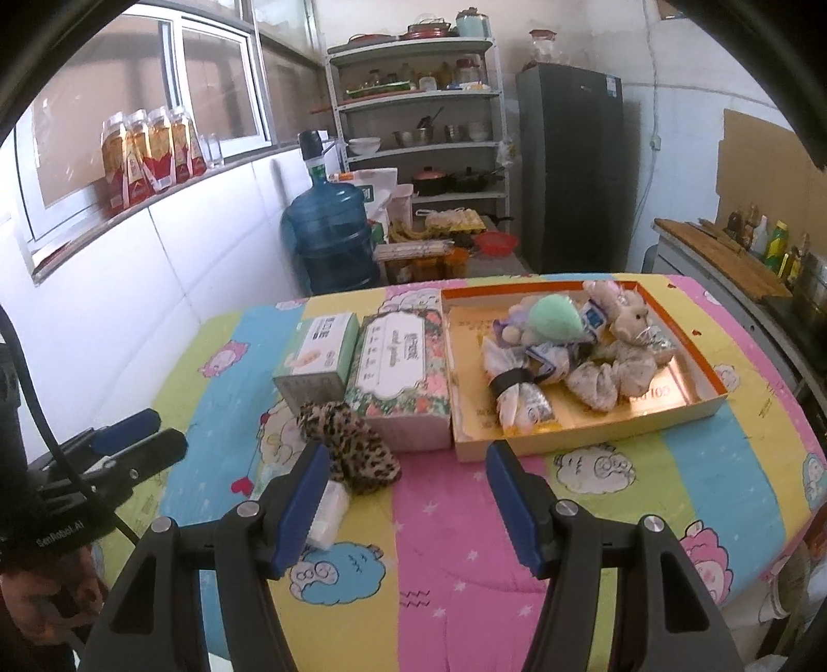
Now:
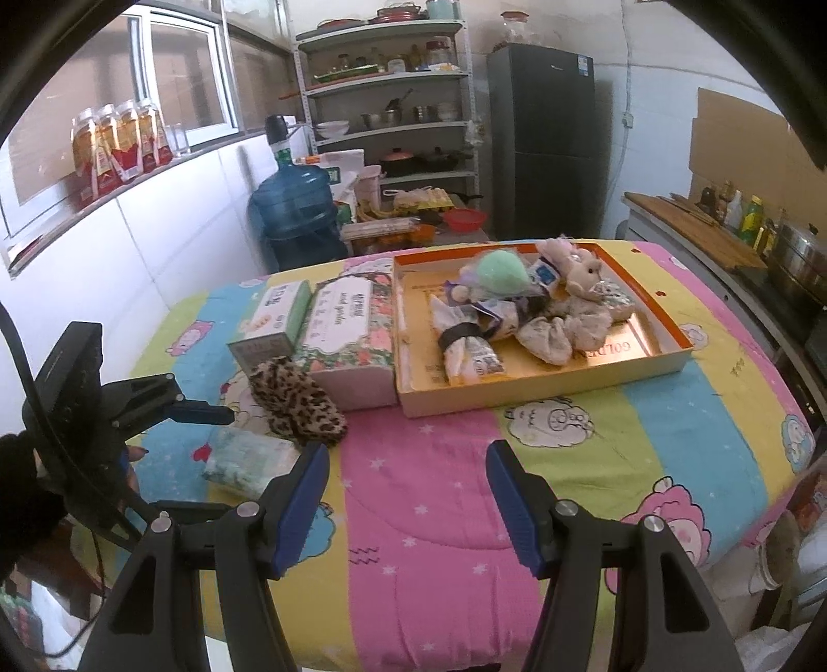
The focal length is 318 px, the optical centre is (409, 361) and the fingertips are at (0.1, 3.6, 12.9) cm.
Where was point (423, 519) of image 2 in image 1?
[473, 564]
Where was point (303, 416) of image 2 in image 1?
[356, 460]
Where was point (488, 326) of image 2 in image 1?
[539, 371]
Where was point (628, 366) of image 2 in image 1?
[669, 413]
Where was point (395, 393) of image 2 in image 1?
[450, 441]
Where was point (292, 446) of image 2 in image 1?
[342, 488]
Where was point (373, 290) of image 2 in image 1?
[426, 330]
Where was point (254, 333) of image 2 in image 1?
[302, 369]
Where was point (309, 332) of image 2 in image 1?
[362, 372]
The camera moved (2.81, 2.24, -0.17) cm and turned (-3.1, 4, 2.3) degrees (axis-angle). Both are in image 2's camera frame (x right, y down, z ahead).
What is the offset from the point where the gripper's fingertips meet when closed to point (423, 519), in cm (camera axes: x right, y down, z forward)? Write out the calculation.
In image 1: (473, 564)
Lens distortion: too large to triangulate
Estimated depth ≈ 19.9 cm
Right of the camera ≈ 0.9 cm
Down from the camera ≈ 10.9 cm
From the fingertips = (right, down, depth) - fingertips = (0.9, 10.9, 19.9) - (0.1, 3.6, 12.9) = (0.8, 7.3, 7.0) cm
Between the fingers? no
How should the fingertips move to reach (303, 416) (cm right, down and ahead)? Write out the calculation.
In image 1: (356, 460)
Lens distortion: too large to triangulate
Estimated depth ≈ 22.9 cm
Right of the camera ≈ -8.1 cm
Down from the camera ≈ 4.1 cm
From the fingertips = (right, down, depth) - fingertips = (-8.1, 4.1, 22.9) - (0.1, 3.6, 12.9) = (-8.2, 0.5, 10.0) cm
Between the fingers? no
